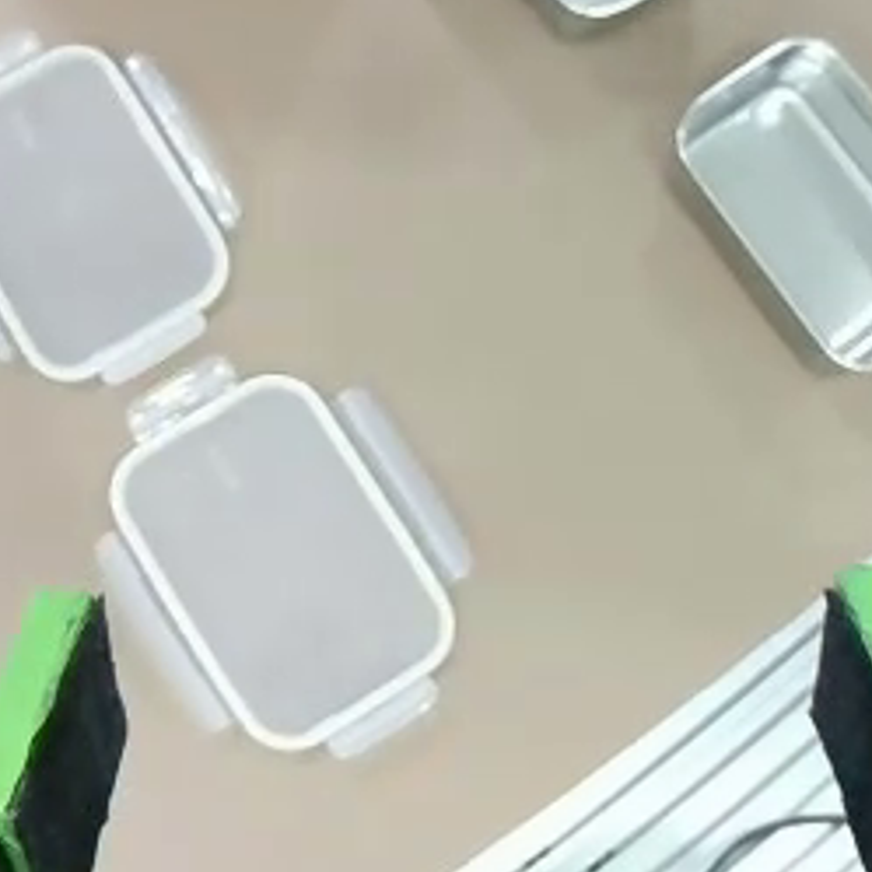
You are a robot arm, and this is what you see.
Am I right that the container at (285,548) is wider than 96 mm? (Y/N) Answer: Y
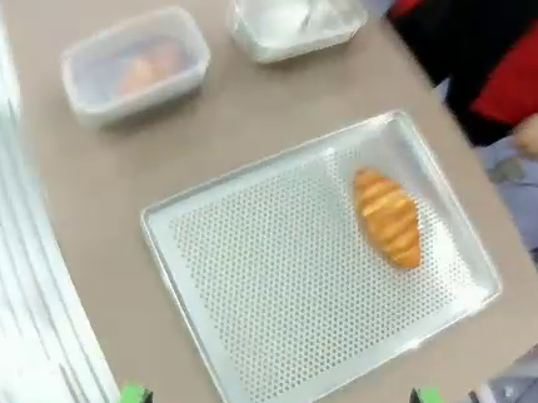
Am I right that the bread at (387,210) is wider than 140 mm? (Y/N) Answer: N
